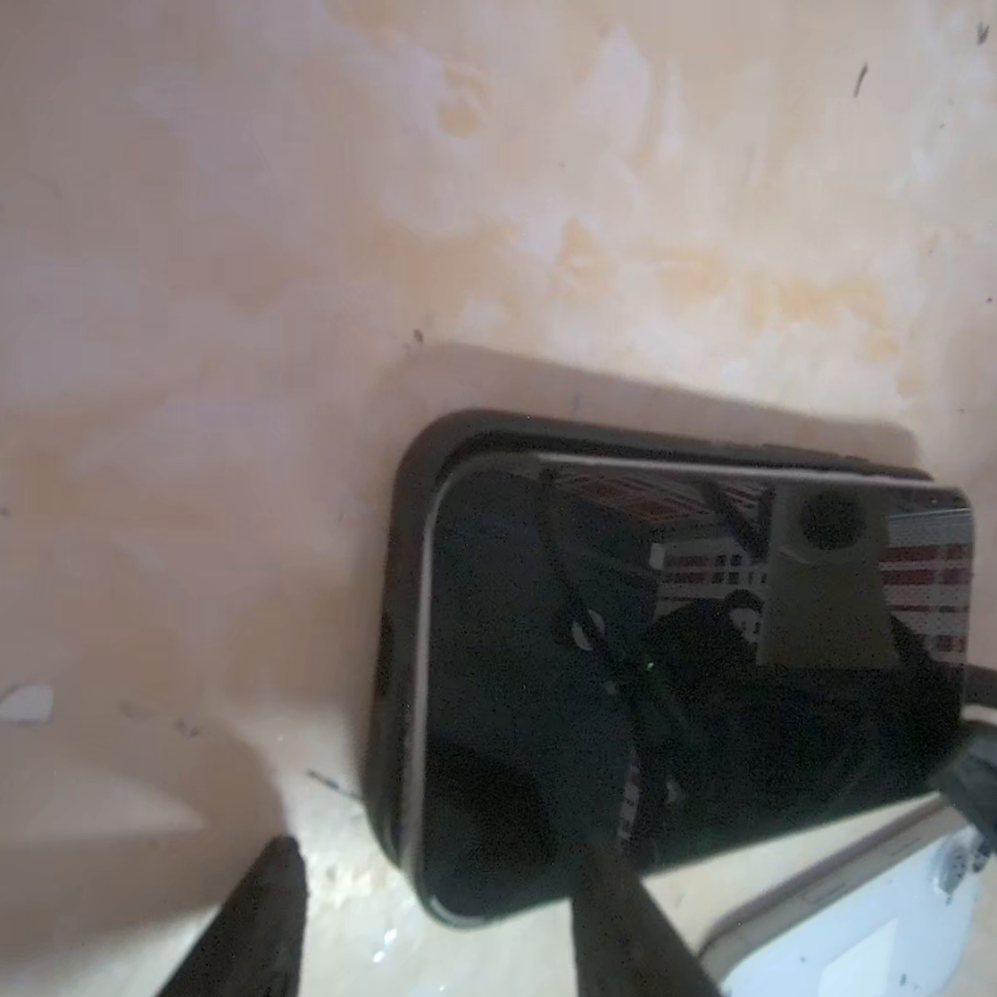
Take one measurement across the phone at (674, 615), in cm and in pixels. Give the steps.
True size ~ 7.6 cm
Opposite edges: (650, 869), (692, 441)
Apparent size = sqrt((692 - 650)**2 + (869 - 441)**2) = 430 px
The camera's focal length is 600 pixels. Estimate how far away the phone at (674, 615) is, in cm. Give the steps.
Depth = focal length * true size / apparent size = 600 * 7.6 / 430 = 10.6 cm
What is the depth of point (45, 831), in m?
0.082
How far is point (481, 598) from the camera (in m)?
0.094
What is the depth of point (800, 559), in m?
0.122
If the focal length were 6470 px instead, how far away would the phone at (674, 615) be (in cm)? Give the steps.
Depth = focal length * true size / apparent size = 6470 * 7.6 / 430 = 114.4 cm
